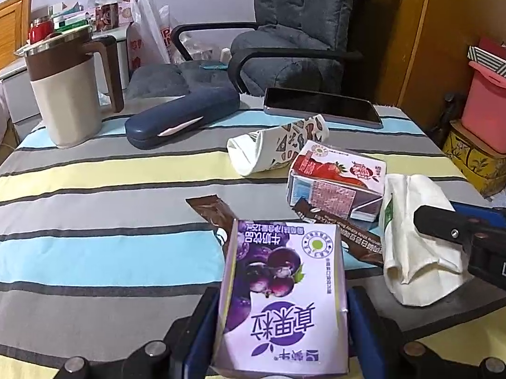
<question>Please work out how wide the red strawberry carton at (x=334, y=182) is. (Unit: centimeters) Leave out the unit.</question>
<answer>6.9</answer>
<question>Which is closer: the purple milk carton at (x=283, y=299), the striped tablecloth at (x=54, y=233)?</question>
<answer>purple milk carton</answer>
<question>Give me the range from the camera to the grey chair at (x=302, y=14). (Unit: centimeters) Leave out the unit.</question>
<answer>49.8</answer>
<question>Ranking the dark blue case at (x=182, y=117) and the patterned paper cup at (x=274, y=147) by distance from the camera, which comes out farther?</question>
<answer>dark blue case</answer>
